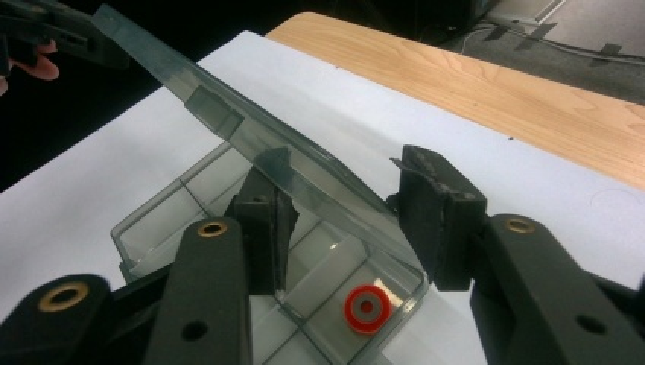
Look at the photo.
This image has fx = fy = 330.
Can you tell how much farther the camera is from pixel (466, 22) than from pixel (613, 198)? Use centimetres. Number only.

117.4

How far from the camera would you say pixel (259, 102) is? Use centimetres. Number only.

37.3

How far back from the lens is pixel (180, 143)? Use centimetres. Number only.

36.5

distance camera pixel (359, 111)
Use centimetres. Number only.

32.2

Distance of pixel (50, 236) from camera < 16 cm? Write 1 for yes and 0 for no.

0

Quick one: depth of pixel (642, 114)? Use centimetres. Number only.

26.6

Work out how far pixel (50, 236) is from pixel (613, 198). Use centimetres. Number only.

47.5

